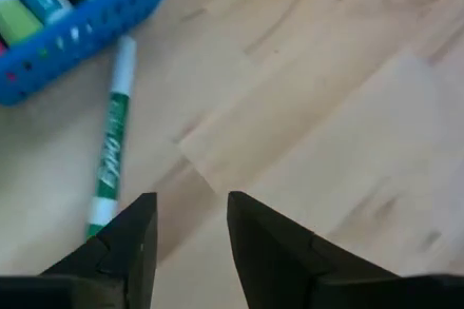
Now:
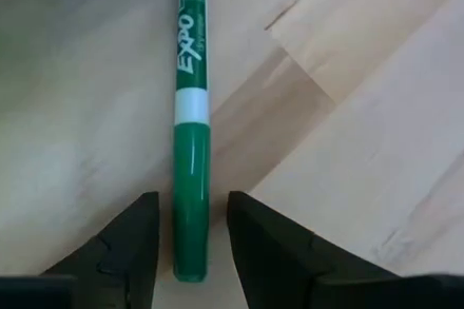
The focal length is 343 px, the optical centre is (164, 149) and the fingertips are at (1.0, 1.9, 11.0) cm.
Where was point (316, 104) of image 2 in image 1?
[209, 205]
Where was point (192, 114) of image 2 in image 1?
[100, 218]
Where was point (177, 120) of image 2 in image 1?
[90, 221]
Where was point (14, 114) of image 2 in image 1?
out of view
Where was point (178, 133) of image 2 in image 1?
[90, 230]
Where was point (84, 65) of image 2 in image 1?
[29, 173]
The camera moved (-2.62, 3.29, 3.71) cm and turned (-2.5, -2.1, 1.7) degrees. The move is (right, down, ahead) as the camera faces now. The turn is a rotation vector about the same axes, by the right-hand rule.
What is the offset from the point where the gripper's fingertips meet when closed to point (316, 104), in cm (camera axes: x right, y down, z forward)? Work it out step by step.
Match in image 1: (209, 205)
Lens distortion: small
With the camera's turn undone = (209, 205) rotated by (2.5, 2.1, -1.7) degrees = (223, 188)
Disparity in x = 223 - 316 = -93 px
Pixels from centre = 223 - 164 = 59 px
Depth = (focal length * move right - pixels from centre * move ahead) / disparity = (343 * (-2.62) - 59 * 3.71) / (-93) = (-898.66 - 218.89) / (-93) = -1117.55 / (-93) = 12.0 cm
Right of the camera = (x - centre x) * depth / focal length = (316 - 164) * 12.0 / 343 = 5.3 cm
Down from the camera = (y - centre y) * depth / focal length = (104 - 149) * 12.0 / 343 = -1.6 cm
Offset = (right, down, depth) - fingertips = (5.3, -1.6, 12.0) - (1.0, 1.9, 11.0) = (4.3, -3.5, 1.0) cm
Between the fingers? no
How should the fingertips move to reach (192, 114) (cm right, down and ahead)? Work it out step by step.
Match in image 1: (100, 218)
Lens distortion: small
With the camera's turn undone = (100, 218) rotated by (2.5, 2.1, -1.7) degrees = (115, 204)
Disparity in y = 204 - 114 = 90 px
Pixels from centre = 204 - 149 = 55 px
Depth = (focal length * move down - pixels from centre * move ahead) / disparity = (343 * 3.29 - 55 * 3.71) / 90 = (1128.47 - 204.05) / 90 = 924.42 / 90 = 10.3 cm
Right of the camera = (x - centre x) * depth / focal length = (192 - 164) * 10.3 / 343 = 0.8 cm
Down from the camera = (y - centre y) * depth / focal length = (114 - 149) * 10.3 / 343 = -1.1 cm
Offset = (right, down, depth) - fingertips = (0.8, -1.1, 10.3) - (1.0, 1.9, 11.0) = (-0.2, -3.0, -0.7) cm
Between the fingers? no
